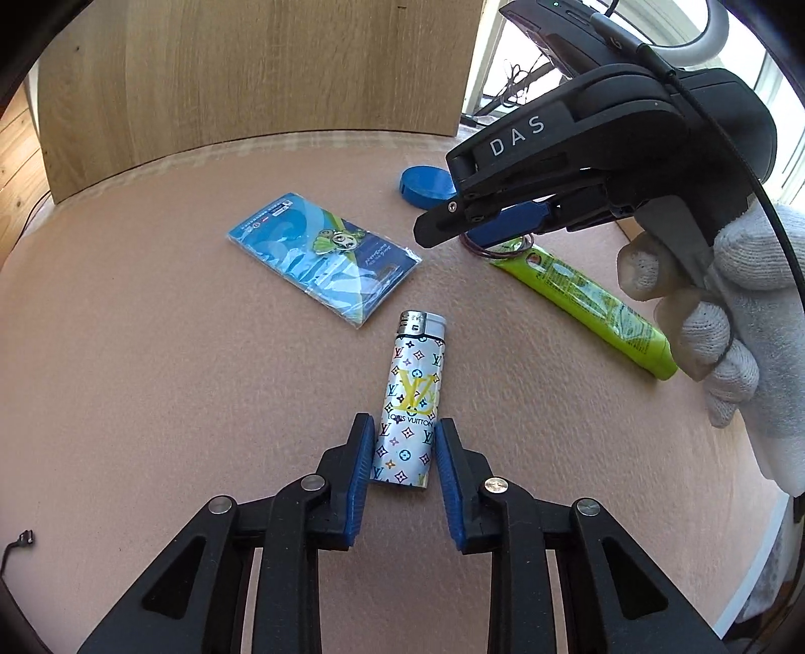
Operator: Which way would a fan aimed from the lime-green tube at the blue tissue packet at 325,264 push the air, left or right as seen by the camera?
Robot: Left.
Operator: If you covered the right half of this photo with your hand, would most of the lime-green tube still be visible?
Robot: No.
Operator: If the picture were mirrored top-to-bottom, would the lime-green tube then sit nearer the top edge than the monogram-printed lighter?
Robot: No.
